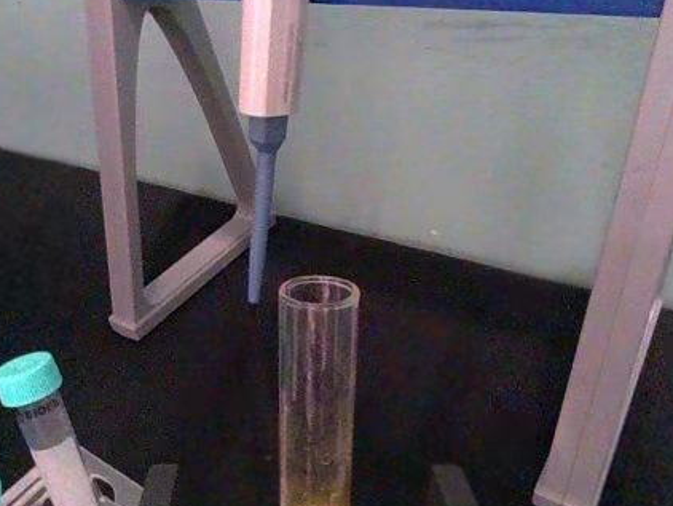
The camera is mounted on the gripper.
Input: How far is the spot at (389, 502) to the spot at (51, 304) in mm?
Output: 289 millimetres
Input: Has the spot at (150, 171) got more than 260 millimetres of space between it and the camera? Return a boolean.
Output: true
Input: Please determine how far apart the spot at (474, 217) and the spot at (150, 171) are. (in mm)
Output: 315 millimetres
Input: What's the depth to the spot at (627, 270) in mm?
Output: 242 millimetres
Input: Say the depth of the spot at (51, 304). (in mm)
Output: 444 millimetres
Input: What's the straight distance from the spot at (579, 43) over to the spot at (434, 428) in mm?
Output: 221 millimetres
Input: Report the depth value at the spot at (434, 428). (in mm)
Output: 335 millimetres
